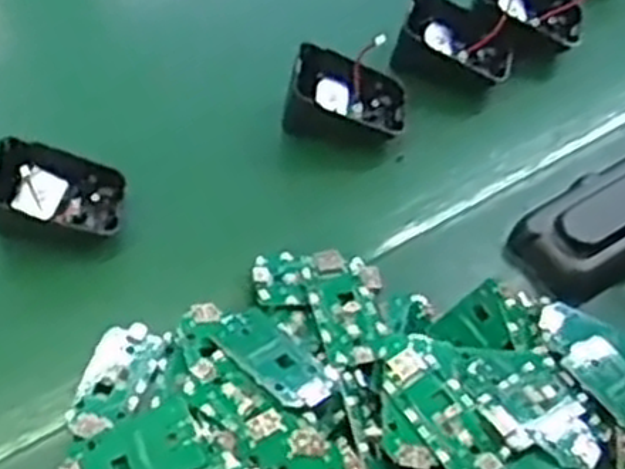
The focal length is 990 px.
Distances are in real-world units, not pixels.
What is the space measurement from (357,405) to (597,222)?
0.168 metres

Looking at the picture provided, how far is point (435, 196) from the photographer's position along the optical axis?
0.557 m

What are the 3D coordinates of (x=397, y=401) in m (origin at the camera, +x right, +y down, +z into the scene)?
(0.037, 0.075, 0.453)

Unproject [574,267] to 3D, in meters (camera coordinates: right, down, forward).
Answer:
(0.133, 0.017, 0.523)

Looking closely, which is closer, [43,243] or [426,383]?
[426,383]

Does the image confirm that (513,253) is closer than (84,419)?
No

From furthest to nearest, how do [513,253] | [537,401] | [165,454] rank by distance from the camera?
[513,253] > [537,401] > [165,454]

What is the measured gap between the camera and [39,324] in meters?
0.489

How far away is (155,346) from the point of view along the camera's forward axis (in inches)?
18.71

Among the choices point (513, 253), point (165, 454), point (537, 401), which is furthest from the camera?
point (513, 253)

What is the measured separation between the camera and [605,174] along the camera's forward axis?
552mm

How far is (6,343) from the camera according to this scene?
1.572ft

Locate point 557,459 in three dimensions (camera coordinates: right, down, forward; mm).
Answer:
(108, 100, 457)

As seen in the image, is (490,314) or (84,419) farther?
(490,314)

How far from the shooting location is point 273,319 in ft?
1.598

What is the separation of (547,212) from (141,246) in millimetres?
214

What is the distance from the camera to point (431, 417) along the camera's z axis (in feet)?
1.478

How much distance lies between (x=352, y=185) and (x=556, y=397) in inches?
6.47

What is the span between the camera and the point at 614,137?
23.35 inches

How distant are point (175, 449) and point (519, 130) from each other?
0.299m

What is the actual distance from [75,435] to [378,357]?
0.144m

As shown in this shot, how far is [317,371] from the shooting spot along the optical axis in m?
0.464

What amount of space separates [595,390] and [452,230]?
112 mm
